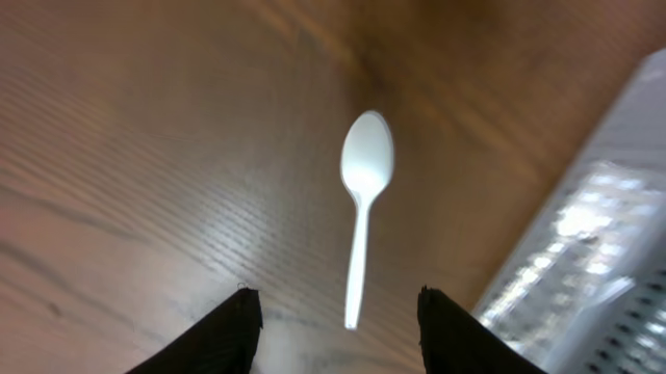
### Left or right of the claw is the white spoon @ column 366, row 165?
In the photo, the white spoon @ column 366, row 165 is found to the right of the gripper.

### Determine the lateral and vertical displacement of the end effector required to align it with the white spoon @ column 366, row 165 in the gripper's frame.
To center the white spoon @ column 366, row 165 on the tool axis, the gripper moves 2.3 cm right and 2.2 cm down.

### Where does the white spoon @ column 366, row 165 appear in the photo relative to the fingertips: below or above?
In the photo, the white spoon @ column 366, row 165 is above the fingertips.

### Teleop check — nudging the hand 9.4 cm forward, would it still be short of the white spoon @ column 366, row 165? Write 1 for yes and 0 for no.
1

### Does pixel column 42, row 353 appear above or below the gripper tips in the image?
Pixel column 42, row 353 appears below the gripper tips in the image.

